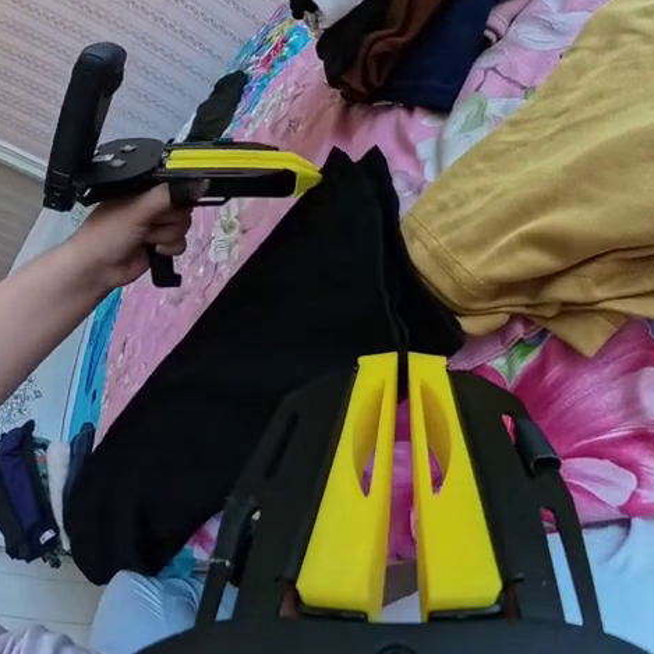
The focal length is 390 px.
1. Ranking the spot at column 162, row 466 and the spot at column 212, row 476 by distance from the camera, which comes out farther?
the spot at column 162, row 466
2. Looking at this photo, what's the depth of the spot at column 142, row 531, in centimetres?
approx. 51.4 cm
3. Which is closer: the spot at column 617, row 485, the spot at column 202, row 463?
the spot at column 617, row 485
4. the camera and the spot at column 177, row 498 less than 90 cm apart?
yes
